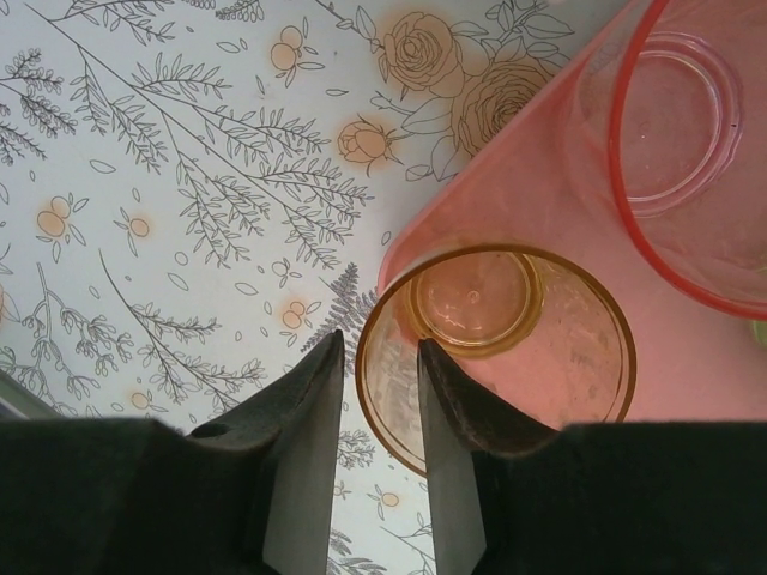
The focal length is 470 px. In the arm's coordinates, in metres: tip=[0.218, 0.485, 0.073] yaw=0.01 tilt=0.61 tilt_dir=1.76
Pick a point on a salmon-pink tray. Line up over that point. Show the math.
Salmon-pink tray: pixel (505, 204)
Spot straight below the gripper: (396, 298)
Offset right in the image ≈ 0.042 m
Offset up in the image ≈ 0.040 m
Image right, in the arm's axes = (cos(yaw), sin(yaw)) = (cos(0.01), sin(0.01)) = (1.000, 0.010)
Image up, in the arm's axes = (-sin(yaw), cos(yaw)) = (-0.010, 1.000)
Move = offset right × image right + offset up × image up = 0.042 × (1.000, 0.010) + 0.040 × (-0.010, 1.000) = (0.042, 0.040) m
New position = tip + move = (0.218, 0.485) + (0.042, 0.040) = (0.260, 0.525) m
Length of the move = √(0.042² + 0.040²) = 0.058 m
Already lined up (within 0.02 m)? 0.058 ≥ 0.02, so no
